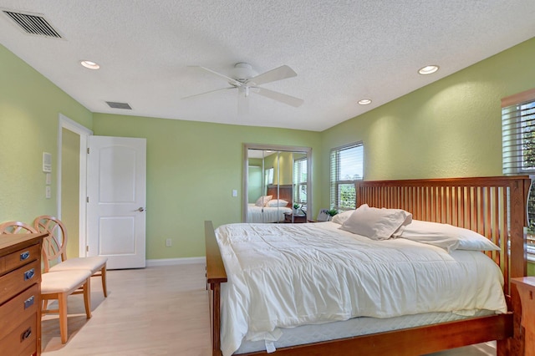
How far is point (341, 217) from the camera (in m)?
3.256
